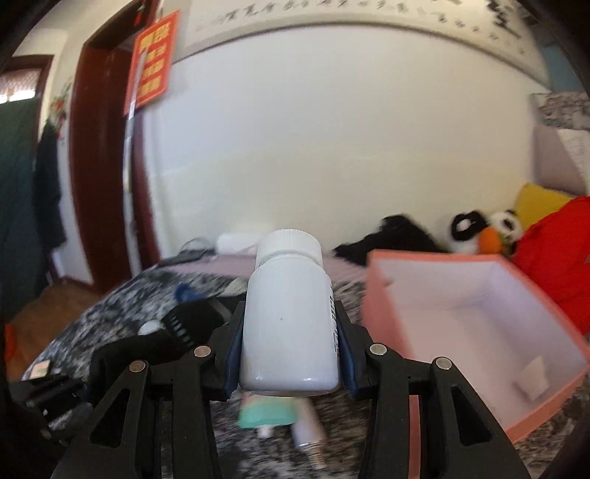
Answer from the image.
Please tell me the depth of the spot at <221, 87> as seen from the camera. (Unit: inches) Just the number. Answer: 24.8
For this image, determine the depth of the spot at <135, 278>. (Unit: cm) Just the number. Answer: 57.5
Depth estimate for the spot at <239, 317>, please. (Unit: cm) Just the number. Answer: 9.9
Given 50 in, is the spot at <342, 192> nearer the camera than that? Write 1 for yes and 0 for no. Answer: 1
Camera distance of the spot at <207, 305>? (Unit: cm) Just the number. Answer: 32.8
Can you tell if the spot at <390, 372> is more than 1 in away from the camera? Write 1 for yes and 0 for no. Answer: 1
